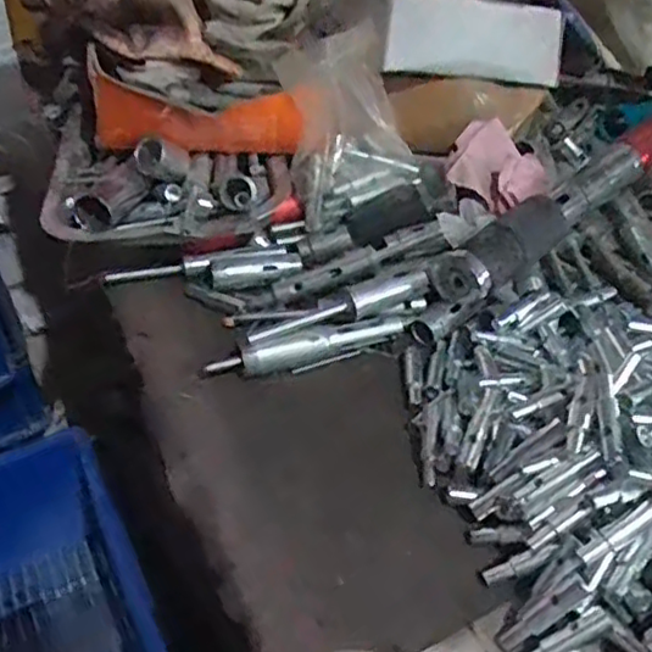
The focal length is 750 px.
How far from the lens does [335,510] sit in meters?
0.430

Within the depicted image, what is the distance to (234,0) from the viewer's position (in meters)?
0.593

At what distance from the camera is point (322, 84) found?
0.553 m

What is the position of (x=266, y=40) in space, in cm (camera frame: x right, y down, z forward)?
(-4.6, -22.0, 57.2)

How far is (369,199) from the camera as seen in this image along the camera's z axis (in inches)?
22.73

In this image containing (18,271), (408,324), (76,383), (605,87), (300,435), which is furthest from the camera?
(76,383)

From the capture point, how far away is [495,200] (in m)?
0.569

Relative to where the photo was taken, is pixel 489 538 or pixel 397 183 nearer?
pixel 489 538

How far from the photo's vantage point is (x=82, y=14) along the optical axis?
1.829 feet

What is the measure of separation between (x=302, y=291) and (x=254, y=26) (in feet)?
0.663

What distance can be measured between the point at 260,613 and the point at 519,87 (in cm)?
47.5

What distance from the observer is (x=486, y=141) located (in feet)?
1.944

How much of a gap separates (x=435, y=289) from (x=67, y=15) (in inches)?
13.84

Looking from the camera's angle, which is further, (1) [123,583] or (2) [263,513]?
(1) [123,583]

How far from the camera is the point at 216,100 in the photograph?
54.9 centimetres

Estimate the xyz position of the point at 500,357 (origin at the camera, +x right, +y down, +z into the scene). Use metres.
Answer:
(0.115, 0.021, 0.493)

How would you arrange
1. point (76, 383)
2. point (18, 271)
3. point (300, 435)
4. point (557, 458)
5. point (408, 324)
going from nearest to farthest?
point (557, 458) < point (300, 435) < point (408, 324) < point (18, 271) < point (76, 383)

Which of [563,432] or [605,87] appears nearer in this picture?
[563,432]

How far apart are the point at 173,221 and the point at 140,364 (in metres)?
0.120

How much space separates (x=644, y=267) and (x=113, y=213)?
0.391m

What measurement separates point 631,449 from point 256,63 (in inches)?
15.44

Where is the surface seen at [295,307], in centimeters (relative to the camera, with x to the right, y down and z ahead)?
(-2.2, -1.3, 54.6)

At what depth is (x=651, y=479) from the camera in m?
0.367
